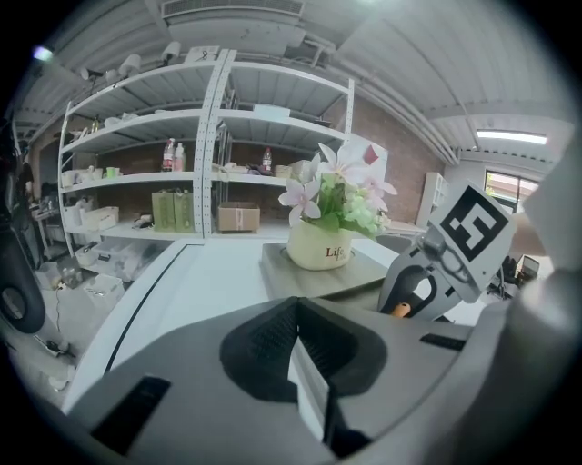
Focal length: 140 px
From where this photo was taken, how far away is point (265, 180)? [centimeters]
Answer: 86.3 cm.
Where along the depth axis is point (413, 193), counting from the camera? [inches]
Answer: 84.7 in.
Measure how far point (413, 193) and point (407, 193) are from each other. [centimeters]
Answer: 21.2 cm.
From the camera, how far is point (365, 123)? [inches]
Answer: 59.8 in.
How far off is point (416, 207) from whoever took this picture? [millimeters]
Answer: 2294 mm.
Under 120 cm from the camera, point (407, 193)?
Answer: No.
